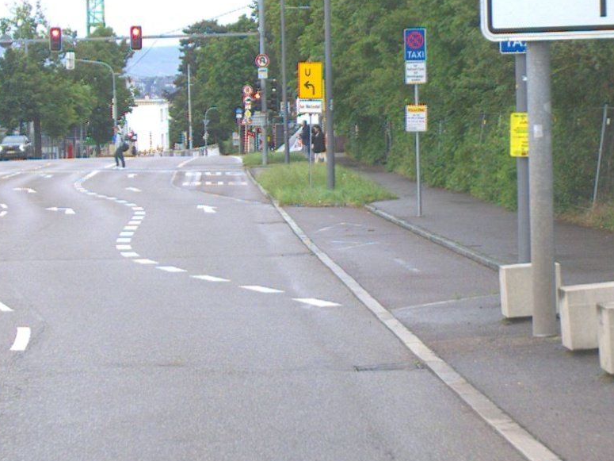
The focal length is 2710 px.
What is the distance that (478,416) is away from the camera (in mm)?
16194

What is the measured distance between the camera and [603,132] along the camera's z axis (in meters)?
48.9

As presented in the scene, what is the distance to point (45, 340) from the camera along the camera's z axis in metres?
22.7

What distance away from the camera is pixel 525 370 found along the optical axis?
740 inches

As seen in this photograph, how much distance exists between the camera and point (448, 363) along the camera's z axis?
67.0 ft

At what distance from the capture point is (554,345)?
2091 cm

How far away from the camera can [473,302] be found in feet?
86.2

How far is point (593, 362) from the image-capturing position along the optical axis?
63.3 feet

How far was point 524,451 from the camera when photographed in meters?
14.4
